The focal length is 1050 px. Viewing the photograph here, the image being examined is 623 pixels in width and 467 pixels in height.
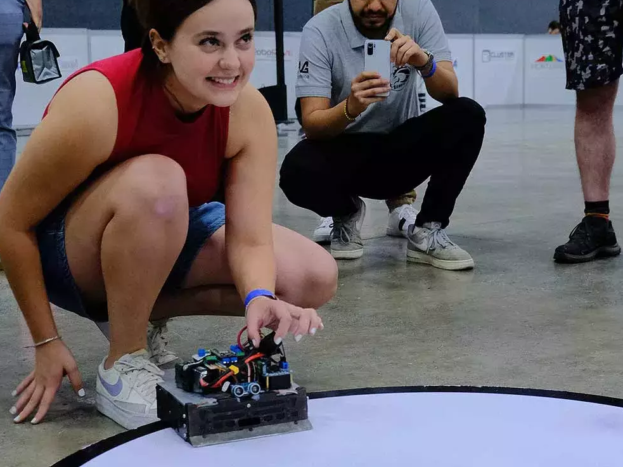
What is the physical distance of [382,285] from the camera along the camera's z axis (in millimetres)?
2725

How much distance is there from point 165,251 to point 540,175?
3678 millimetres

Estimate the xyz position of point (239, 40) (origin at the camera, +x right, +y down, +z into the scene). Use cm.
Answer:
(-11, -30, 163)

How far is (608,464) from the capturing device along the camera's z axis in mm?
1301

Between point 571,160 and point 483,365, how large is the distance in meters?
3.99

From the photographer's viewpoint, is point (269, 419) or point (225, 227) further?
point (225, 227)

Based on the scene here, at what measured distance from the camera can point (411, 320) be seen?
2.32m

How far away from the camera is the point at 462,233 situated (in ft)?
11.5

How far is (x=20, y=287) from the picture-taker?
168 centimetres

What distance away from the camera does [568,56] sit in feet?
9.80

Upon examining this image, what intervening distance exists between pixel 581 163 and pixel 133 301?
171 cm

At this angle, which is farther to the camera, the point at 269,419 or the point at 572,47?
the point at 572,47

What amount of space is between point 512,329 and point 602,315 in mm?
243

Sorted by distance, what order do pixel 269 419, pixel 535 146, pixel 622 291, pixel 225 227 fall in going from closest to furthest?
pixel 269 419 < pixel 225 227 < pixel 622 291 < pixel 535 146

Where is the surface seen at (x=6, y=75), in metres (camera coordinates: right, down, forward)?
(-0.83, -0.43, 2.94)

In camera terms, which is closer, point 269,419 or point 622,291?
point 269,419

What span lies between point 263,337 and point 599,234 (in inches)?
66.0

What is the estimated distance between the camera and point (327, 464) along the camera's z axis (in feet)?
4.43

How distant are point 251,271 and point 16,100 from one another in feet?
23.0

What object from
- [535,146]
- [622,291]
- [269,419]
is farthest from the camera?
[535,146]

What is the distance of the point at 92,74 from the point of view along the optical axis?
5.46 ft

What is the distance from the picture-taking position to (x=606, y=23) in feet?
9.49

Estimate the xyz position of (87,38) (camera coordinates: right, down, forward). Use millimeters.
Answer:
(-1807, -1577, 8707)
